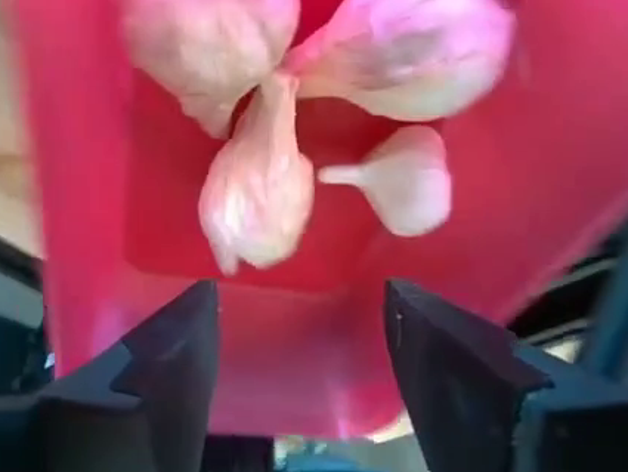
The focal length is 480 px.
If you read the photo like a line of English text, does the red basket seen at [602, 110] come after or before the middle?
after
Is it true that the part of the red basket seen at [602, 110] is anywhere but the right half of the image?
no
